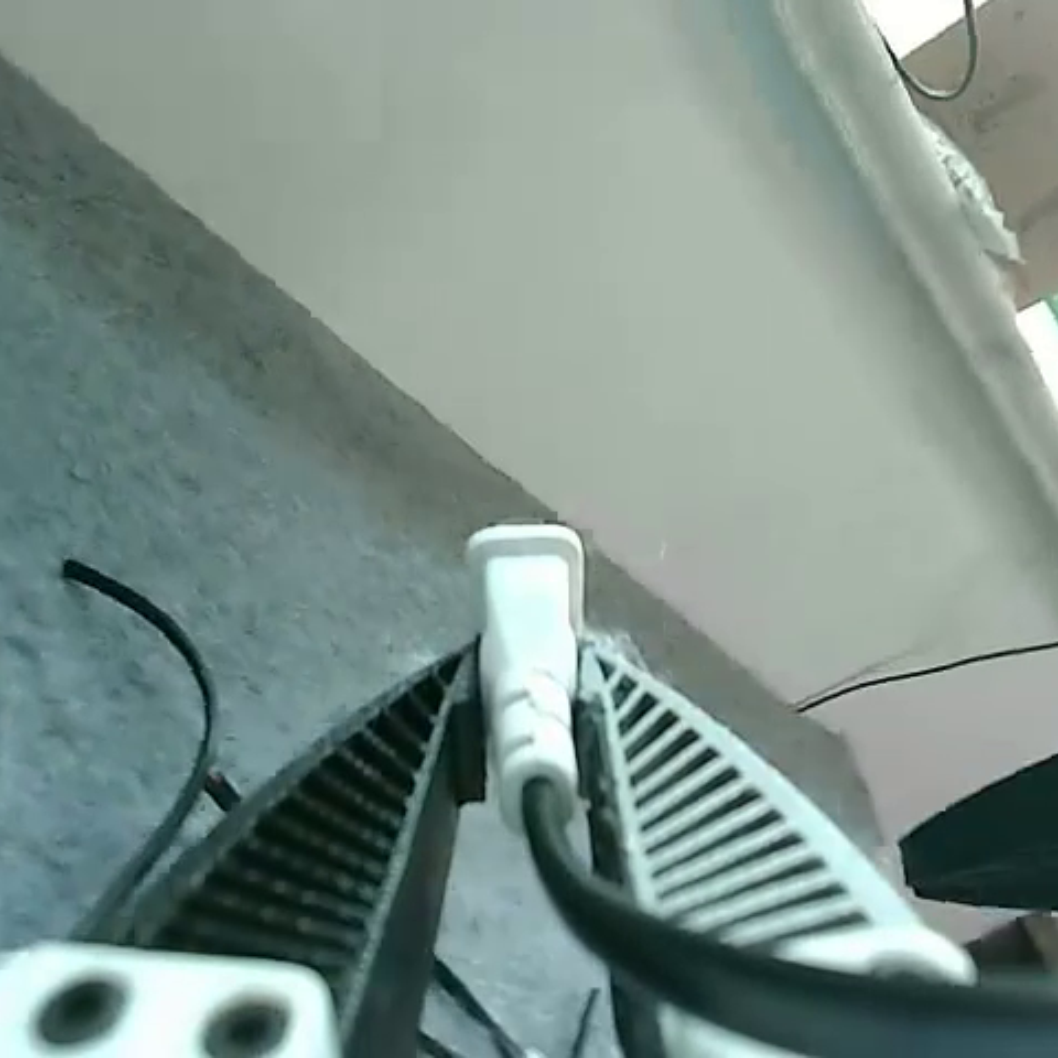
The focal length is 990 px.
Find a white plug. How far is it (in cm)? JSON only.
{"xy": [525, 583], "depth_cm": 13.4}
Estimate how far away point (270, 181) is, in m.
0.43
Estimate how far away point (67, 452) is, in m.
0.29
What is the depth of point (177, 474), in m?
0.33
